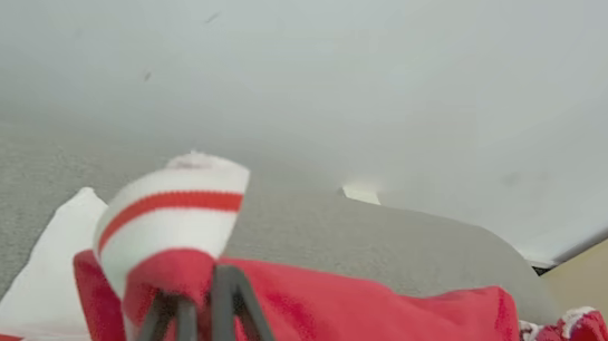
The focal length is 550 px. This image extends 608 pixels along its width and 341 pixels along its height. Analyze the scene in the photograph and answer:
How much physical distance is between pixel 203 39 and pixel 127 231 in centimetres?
52.9

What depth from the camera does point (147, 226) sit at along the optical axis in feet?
0.311

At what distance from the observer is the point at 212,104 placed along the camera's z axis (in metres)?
0.682

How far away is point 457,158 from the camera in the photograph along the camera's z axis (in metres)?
0.999

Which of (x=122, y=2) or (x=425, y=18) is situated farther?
(x=425, y=18)

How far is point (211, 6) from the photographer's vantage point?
1.861 feet

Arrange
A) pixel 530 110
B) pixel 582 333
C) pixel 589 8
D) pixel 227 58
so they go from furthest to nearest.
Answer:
pixel 530 110, pixel 589 8, pixel 227 58, pixel 582 333

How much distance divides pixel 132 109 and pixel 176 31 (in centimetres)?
12.0

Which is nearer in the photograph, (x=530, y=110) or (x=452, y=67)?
(x=452, y=67)

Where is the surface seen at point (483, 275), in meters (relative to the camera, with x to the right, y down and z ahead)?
(0.175, 0.108, 0.598)

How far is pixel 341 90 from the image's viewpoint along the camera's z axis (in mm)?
749

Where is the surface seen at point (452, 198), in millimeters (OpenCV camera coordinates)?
(268, 56, 1113)

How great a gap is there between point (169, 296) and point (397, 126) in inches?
31.10

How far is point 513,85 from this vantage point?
2.866 feet

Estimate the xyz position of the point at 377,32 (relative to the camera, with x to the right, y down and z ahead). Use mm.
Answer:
(80, -161, 687)

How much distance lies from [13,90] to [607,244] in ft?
5.004

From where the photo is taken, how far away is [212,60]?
24.59 inches

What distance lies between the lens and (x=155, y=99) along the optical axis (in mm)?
641

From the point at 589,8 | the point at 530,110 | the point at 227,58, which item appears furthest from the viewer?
the point at 530,110

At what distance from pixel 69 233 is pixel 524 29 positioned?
0.671 m

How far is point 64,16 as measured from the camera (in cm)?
50.8

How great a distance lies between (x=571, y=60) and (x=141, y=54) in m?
0.619
